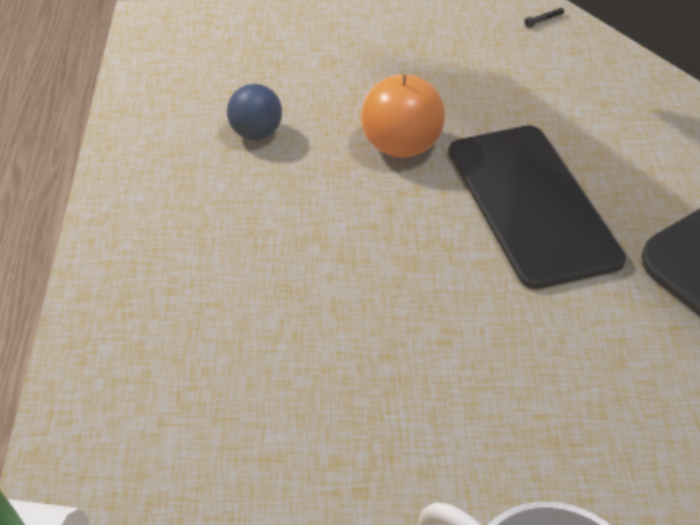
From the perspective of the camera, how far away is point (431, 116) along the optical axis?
28.79 inches

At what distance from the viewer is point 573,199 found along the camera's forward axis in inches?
28.40

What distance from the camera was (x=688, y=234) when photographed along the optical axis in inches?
27.36

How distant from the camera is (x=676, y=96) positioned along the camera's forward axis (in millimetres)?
813

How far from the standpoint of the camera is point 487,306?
66.5cm
